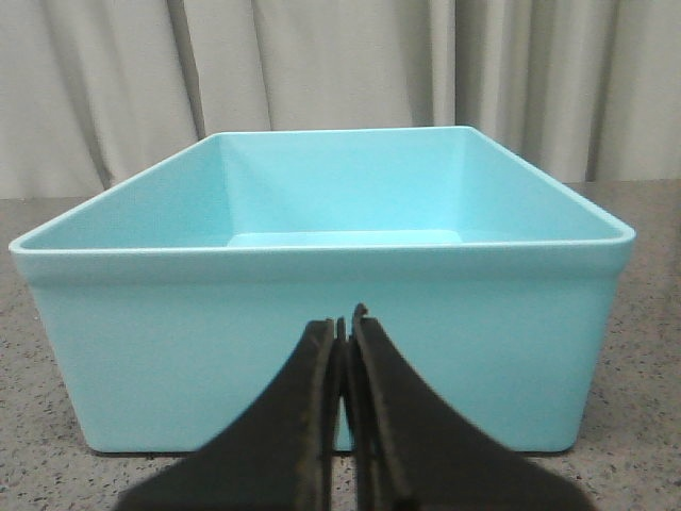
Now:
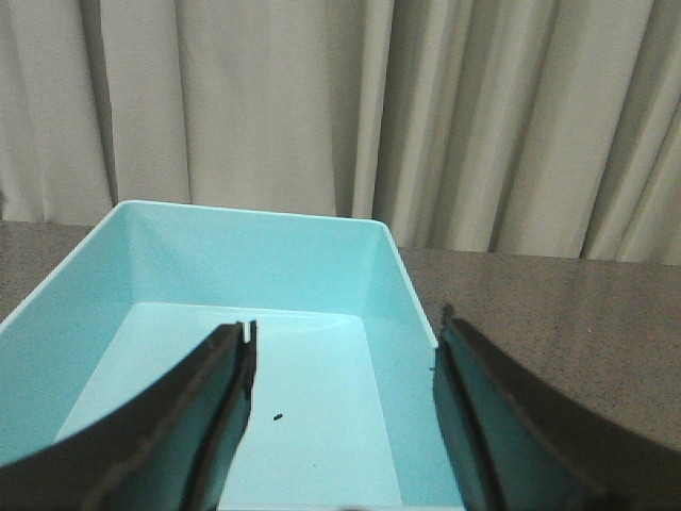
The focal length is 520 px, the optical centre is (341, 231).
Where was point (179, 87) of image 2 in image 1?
[256, 46]
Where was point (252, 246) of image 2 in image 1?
[341, 166]
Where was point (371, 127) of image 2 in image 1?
[446, 60]
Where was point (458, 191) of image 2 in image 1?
[545, 120]
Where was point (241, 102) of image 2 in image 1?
[314, 54]
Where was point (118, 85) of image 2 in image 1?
[202, 50]
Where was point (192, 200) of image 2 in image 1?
hidden
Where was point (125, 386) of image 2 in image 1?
hidden
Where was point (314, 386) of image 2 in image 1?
hidden
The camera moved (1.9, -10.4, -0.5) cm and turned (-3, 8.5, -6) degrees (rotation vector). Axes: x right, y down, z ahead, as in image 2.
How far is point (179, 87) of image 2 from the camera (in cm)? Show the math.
Match in image 1: (256, 46)
Lens distortion: small
With the camera's turn undone = (256, 46) rotated by (3, -8.5, 6) degrees = (194, -5)
Shift in y = -5 - 87 = -92 px
Pixels from centre = -5 - 231 = -236 px
Depth = (focal length × move down - pixels from centre × move ahead) / shift = (520 × (-10.4) - (-236) × (-0.5)) / (-92) = (-5408 - 118) / (-92) = -5526 / (-92) = 60.1 cm
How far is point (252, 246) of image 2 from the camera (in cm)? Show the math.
Match in image 1: (341, 166)
Lens distortion: small
With the camera's turn undone = (341, 166) rotated by (3, -8.5, 6) degrees = (272, 134)
Shift in y = 134 - 246 = -112 px
Pixels from centre = 134 - 231 = -97 px
Depth = (focal length × move down - pixels from centre × move ahead) / shift = (520 × (-10.4) - (-97) × (-0.5)) / (-112) = (-5408 - 48.5) / (-112) = -5456.5 / (-112) = 48.7 cm
